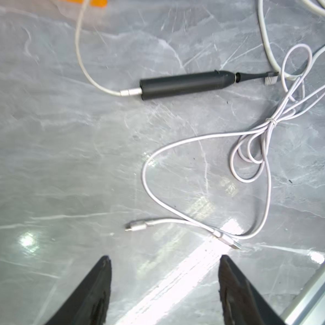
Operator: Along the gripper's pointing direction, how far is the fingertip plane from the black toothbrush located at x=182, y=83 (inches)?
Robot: 8 in
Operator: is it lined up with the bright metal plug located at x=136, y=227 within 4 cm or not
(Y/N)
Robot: N
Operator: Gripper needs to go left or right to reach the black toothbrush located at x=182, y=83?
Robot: right
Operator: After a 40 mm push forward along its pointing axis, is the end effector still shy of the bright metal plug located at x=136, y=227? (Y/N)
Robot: Y
